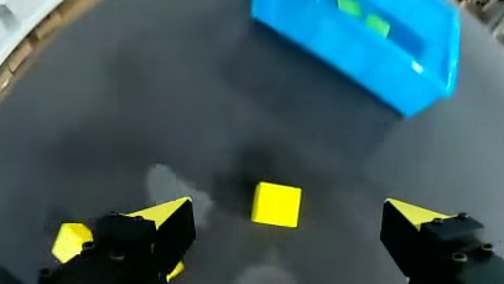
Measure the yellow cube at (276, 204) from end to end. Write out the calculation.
True size: about 3.3 cm
Edges: (254, 201), (299, 208)
Size in the image = sqrt((299 - 254)^2 + (208 - 201)^2) = 46 px
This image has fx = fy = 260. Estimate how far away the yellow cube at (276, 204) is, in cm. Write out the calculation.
Depth = focal length * true size / size in the image = 260 * 3.3 / 46 = 18.7 cm
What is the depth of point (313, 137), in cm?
24.6
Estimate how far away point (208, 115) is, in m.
0.230
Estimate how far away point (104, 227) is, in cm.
6.8
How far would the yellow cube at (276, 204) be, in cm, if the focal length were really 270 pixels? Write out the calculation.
Depth = focal length * true size / size in the image = 270 * 3.3 / 46 = 19.4 cm
